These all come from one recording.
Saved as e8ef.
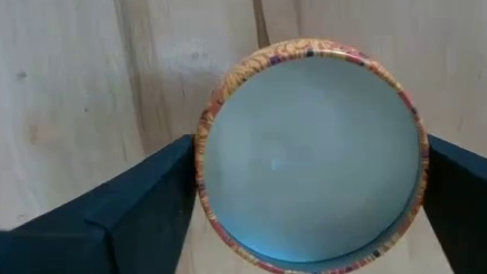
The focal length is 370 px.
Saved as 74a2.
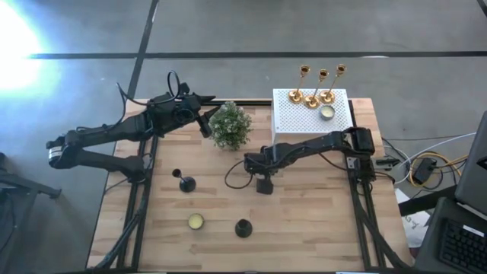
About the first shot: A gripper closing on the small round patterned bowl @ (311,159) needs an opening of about 0.061 meters.
